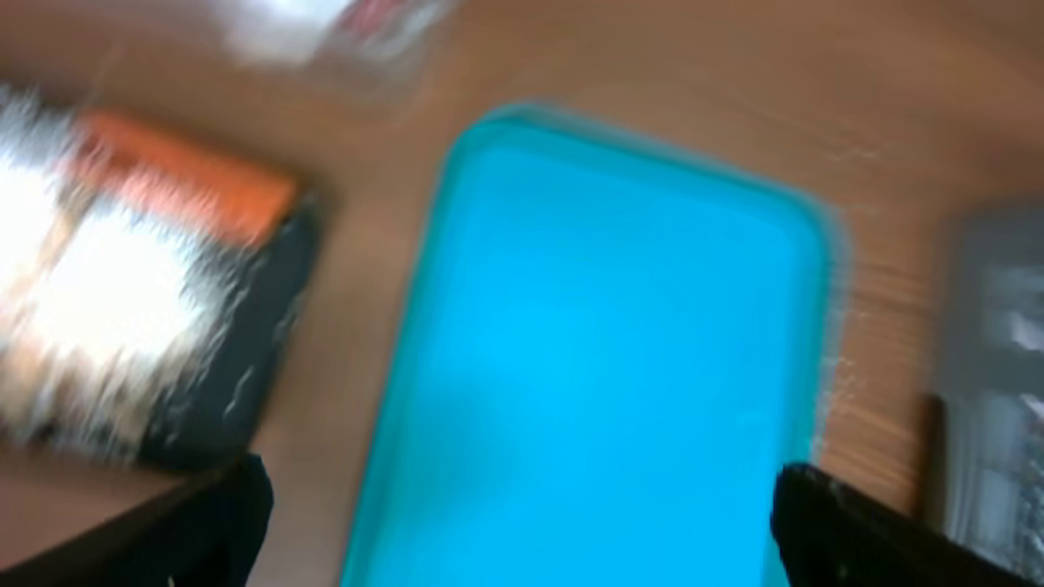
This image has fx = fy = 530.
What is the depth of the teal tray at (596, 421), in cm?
39.3
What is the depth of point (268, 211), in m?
0.330
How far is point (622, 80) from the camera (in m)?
0.408
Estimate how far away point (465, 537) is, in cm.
34.3
